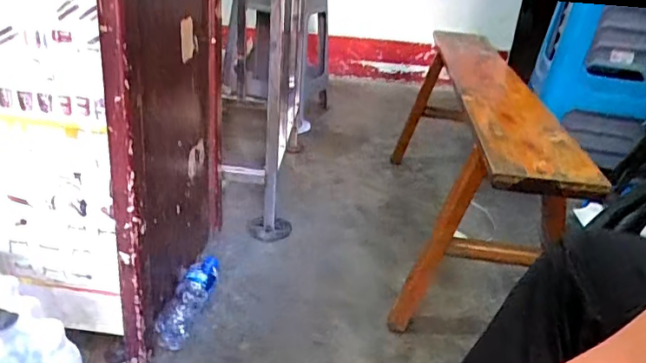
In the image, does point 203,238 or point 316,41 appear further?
point 316,41

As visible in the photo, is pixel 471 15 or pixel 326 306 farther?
pixel 471 15

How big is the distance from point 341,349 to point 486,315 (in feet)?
1.006

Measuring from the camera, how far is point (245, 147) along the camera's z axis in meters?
2.097

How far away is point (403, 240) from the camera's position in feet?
4.492

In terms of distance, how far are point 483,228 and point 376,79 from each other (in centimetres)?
128.8

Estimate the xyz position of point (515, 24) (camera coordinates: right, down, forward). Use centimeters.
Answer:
(78.9, -64.3, 224.2)

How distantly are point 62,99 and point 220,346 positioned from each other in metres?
0.491

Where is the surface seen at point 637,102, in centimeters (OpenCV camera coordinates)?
(83.8, -20.9, 145.4)

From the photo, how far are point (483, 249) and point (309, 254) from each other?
1.393ft

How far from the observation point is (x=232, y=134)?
1924 mm

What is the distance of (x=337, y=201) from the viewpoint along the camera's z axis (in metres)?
1.397

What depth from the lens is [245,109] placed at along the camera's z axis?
177.9 cm

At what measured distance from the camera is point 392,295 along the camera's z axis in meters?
1.141

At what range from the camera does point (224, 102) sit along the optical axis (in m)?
1.708

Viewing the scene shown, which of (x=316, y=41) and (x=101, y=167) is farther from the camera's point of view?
(x=316, y=41)

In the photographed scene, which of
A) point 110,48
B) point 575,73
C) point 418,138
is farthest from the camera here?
point 418,138

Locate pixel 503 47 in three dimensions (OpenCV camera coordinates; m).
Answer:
(0.717, -0.534, 2.175)

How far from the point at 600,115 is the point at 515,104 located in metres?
0.652

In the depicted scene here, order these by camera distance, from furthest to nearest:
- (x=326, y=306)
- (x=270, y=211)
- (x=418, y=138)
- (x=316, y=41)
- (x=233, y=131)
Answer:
(x=316, y=41) > (x=233, y=131) > (x=418, y=138) > (x=270, y=211) > (x=326, y=306)

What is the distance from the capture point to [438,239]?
3.046 feet

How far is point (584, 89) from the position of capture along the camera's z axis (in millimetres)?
1475

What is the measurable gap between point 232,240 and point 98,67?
64.9cm
